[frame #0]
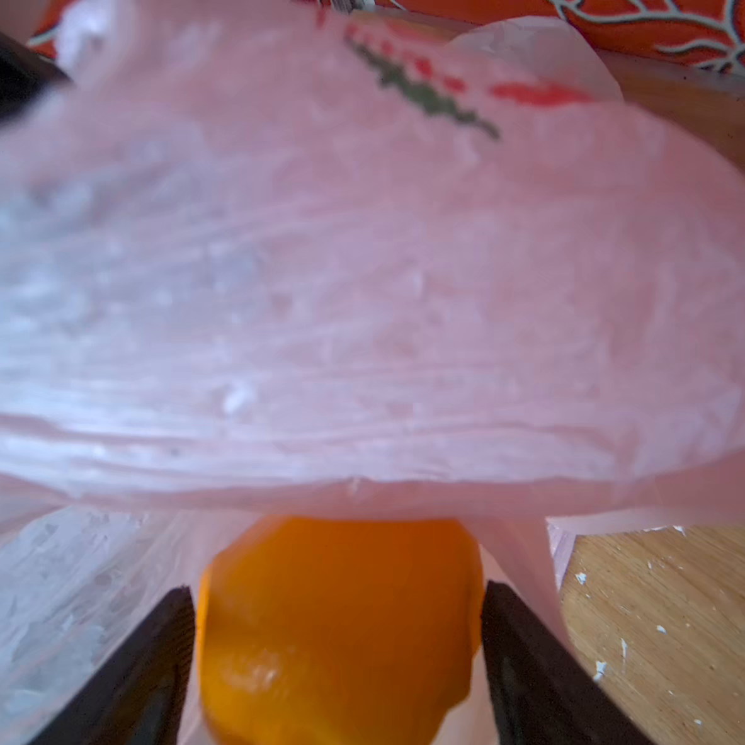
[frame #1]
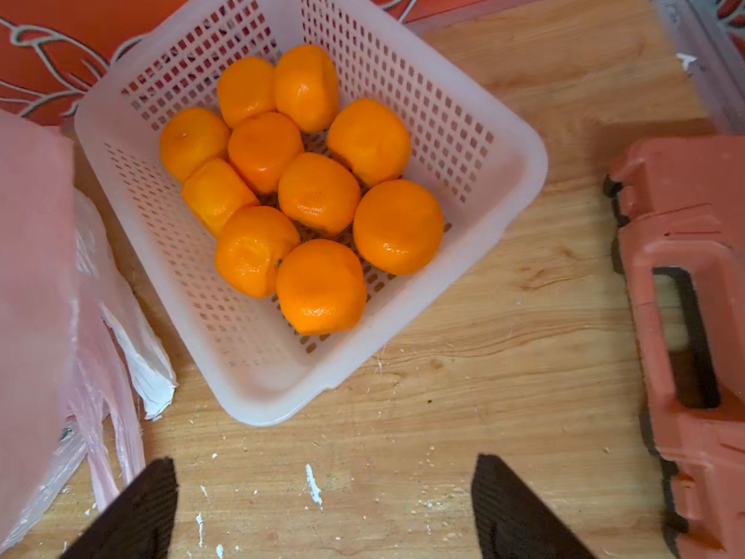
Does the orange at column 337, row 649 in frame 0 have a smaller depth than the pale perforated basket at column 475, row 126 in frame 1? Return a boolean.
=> true
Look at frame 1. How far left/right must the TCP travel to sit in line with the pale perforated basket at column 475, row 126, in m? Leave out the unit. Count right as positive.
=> +0.106
